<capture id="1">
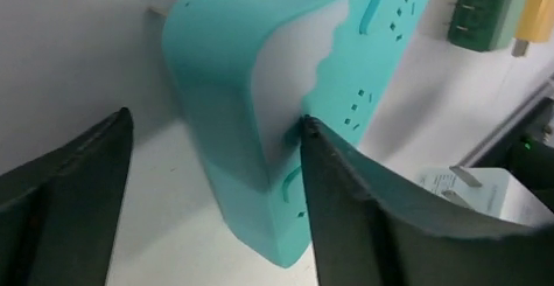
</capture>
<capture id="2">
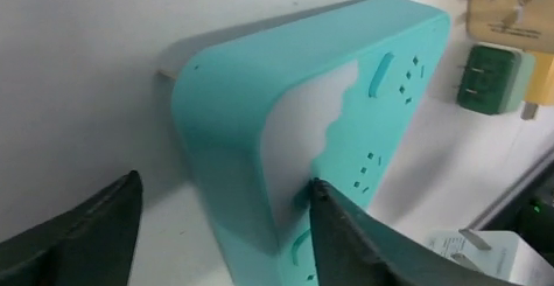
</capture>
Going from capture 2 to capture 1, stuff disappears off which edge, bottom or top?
top

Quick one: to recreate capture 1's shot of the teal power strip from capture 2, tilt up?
no

